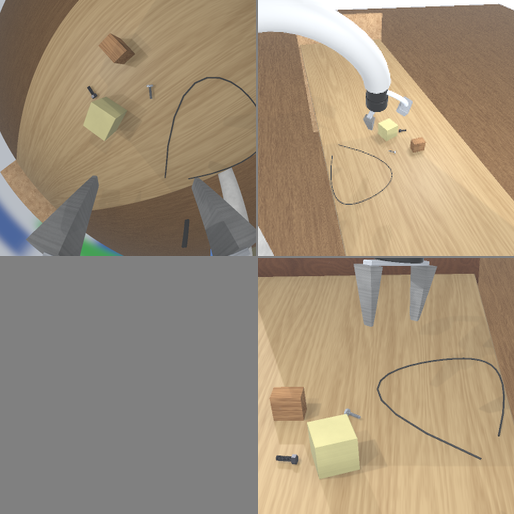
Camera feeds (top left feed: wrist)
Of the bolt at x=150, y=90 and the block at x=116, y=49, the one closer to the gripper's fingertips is the bolt.
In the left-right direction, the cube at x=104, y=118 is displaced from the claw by 2.8 inches to the left.
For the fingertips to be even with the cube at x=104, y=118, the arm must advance 5.4 inches.
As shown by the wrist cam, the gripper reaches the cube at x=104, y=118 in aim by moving up.
